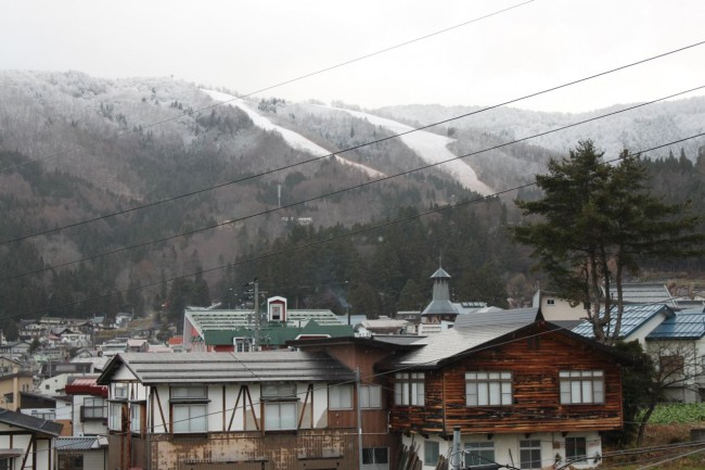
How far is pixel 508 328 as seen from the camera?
37656 millimetres

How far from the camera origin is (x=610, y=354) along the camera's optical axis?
123ft

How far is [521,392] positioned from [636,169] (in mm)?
11098

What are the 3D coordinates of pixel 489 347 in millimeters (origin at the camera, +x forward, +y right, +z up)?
(36594, 4640, -3815)

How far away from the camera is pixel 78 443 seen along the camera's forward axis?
46.6 metres

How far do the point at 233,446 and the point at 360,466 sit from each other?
175 inches

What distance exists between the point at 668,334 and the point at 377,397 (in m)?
25.6

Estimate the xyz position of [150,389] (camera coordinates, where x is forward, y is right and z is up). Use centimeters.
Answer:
(3644, -681, -519)

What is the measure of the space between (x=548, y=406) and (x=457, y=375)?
11.3ft

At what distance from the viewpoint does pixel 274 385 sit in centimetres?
3784

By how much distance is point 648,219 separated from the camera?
41.4 m

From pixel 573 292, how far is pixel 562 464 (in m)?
9.24

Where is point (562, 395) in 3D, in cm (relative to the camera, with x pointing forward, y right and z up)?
(3747, 727, -556)

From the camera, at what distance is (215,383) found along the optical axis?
1448 inches

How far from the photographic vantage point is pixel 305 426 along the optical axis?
125 feet

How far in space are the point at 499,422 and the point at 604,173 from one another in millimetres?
11445

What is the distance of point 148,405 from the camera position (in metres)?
36.6

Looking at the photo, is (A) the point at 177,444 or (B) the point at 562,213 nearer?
(A) the point at 177,444

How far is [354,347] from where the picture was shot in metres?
38.9
